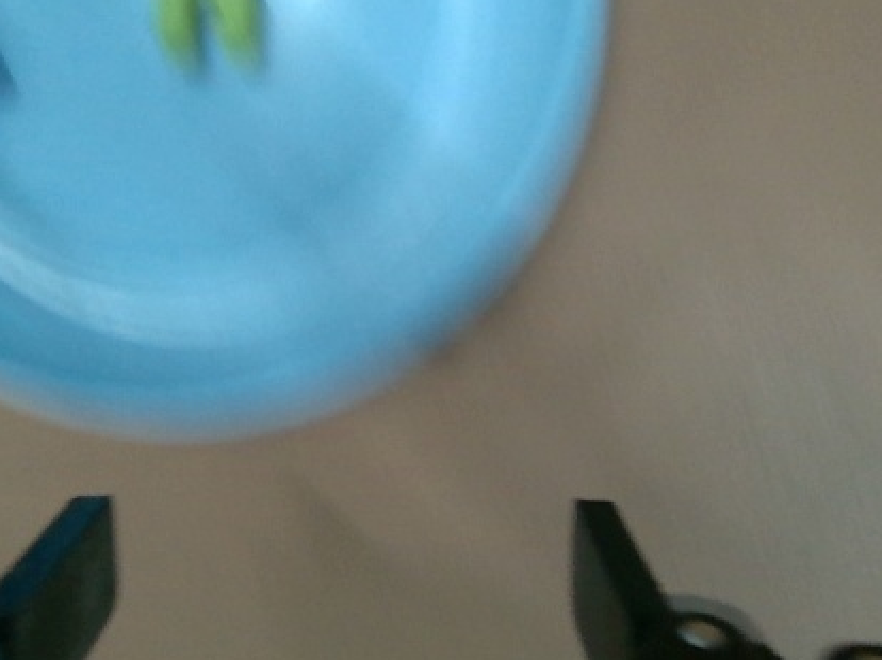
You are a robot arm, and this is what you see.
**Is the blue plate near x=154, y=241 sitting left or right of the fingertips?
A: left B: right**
A

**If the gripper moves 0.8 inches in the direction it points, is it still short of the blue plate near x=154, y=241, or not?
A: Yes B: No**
A

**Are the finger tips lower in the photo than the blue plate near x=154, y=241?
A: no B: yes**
B

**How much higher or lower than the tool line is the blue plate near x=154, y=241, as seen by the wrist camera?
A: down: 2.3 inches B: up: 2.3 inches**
B

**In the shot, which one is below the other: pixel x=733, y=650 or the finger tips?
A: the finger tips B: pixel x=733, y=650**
B

